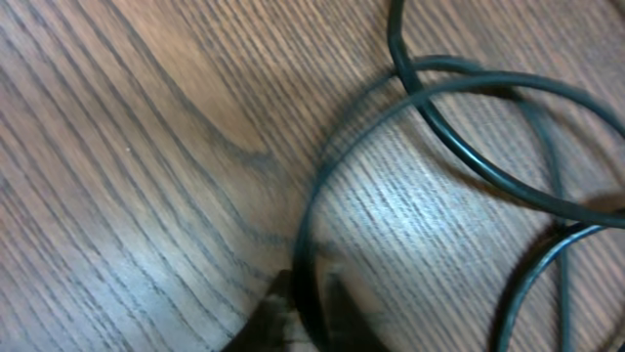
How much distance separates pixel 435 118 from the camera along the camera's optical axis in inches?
4.29

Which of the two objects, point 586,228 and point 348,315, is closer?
point 348,315

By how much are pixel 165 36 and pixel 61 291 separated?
0.10 meters

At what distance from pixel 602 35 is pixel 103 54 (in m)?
0.18

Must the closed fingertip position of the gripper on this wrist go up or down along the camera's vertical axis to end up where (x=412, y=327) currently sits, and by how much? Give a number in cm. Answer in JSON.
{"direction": "down", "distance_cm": 2.0}

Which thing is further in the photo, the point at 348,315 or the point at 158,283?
the point at 158,283

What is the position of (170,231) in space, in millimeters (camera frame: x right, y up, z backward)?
(-51, -19, -112)

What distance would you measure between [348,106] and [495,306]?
3.50 inches

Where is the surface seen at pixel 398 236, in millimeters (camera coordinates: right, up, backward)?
(30, -21, -112)

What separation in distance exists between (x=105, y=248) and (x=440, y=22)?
0.14 meters

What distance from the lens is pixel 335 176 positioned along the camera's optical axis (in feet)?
0.37

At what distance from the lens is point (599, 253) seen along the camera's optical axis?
0.372ft

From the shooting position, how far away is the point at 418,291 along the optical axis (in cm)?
11.2

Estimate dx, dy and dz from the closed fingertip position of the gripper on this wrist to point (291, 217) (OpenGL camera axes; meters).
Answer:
(-0.007, 0.019, -0.017)

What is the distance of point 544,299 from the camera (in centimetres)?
11.3

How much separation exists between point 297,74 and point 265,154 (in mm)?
31

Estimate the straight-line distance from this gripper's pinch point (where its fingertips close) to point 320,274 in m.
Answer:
0.02

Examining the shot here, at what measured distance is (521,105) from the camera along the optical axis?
0.373 ft

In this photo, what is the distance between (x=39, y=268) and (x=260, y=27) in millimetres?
116

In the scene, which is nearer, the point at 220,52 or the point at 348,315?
the point at 348,315

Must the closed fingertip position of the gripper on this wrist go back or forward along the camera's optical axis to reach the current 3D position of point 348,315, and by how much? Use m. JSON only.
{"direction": "back", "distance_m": 0.027}

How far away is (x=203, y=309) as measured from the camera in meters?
0.11

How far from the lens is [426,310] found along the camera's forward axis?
112 millimetres

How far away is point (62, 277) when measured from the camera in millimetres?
111

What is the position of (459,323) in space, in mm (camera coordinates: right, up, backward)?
(52, -52, -112)
